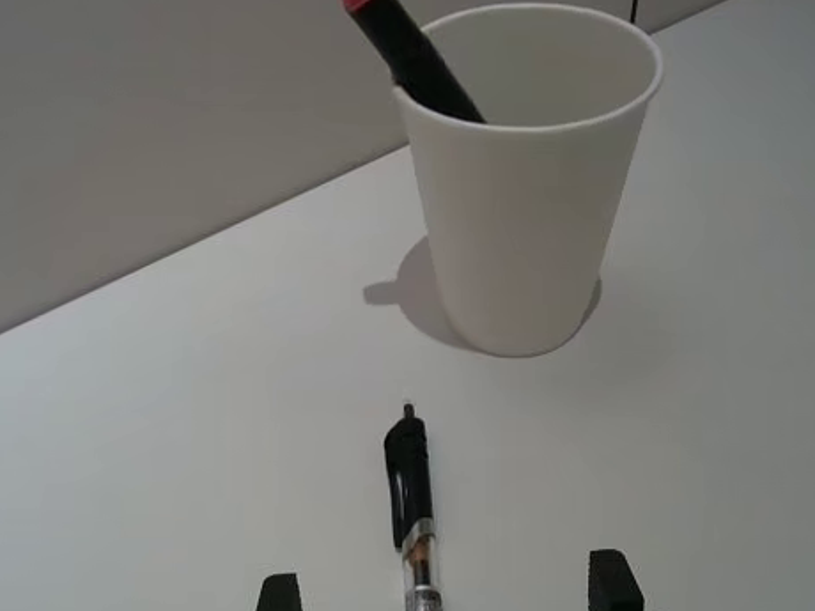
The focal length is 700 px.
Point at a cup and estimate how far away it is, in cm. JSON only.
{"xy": [523, 186], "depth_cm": 21.4}
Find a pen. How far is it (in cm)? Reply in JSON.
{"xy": [404, 445], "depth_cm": 25.3}
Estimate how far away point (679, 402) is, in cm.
27.4
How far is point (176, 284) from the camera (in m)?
0.335
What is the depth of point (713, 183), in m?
0.367
